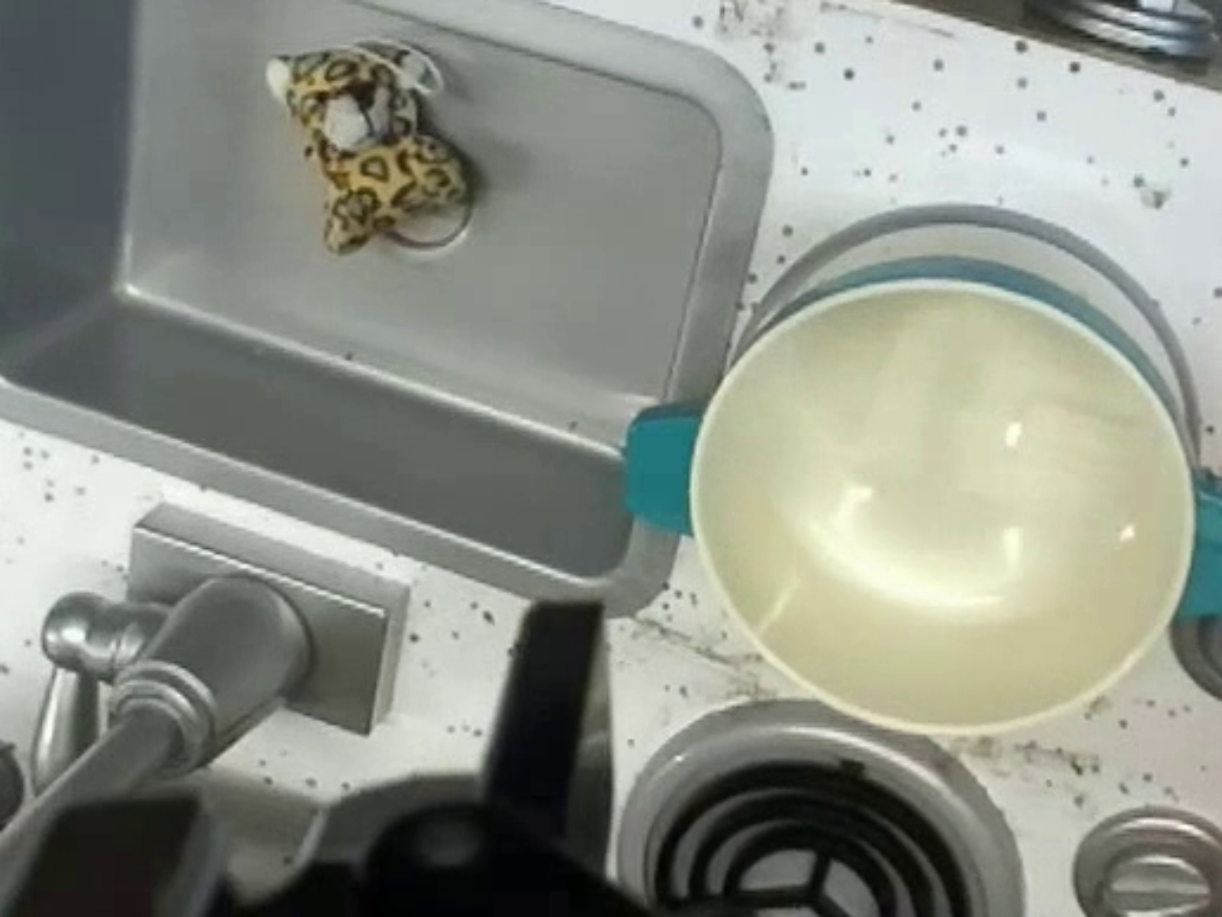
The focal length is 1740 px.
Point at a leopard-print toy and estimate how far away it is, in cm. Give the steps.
Pixel: (358, 91)
Edges: (343, 50), (404, 222)
Size in the image = √((404 - 343)² + (222 - 50)²) = 182 px
Physical size ≈ 6.0 cm
Depth = focal length · physical size / size in the image = 1740 · 6.0 / 182 = 57.4 cm
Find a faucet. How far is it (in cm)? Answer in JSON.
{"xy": [221, 659], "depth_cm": 55.4}
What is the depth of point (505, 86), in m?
0.565
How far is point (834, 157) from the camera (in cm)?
48.3
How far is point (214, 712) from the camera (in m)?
0.536
